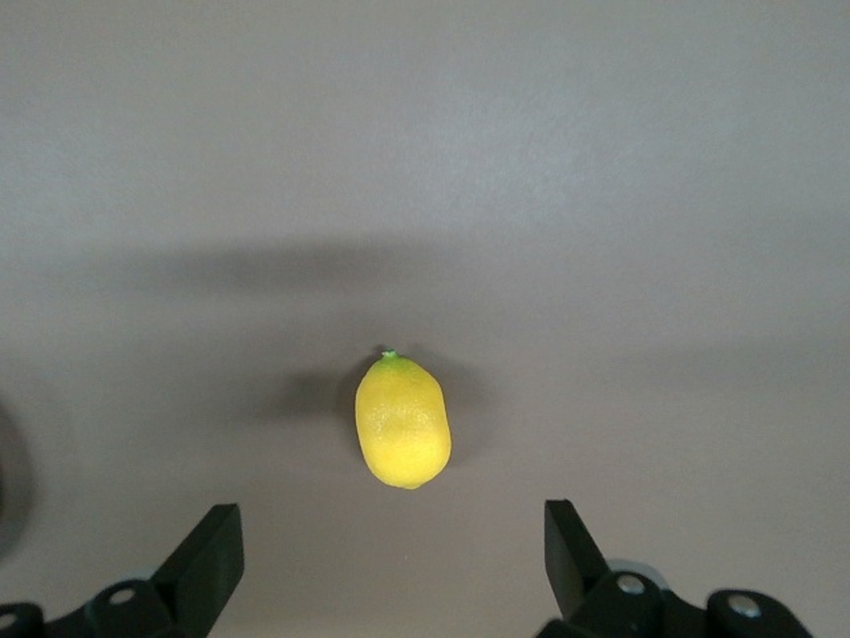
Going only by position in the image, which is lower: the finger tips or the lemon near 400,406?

the finger tips

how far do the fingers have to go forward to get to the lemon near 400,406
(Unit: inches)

approximately 6.0 inches

